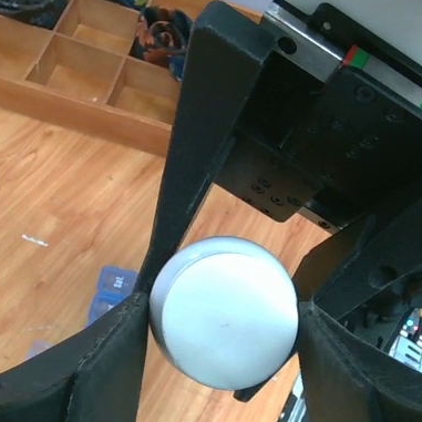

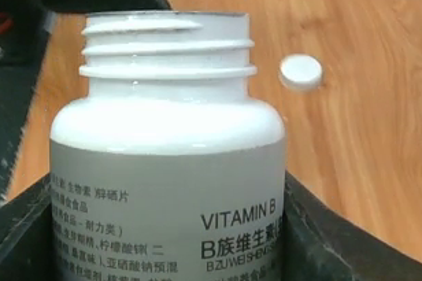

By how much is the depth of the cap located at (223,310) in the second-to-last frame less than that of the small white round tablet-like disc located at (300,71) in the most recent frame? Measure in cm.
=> 38.6cm
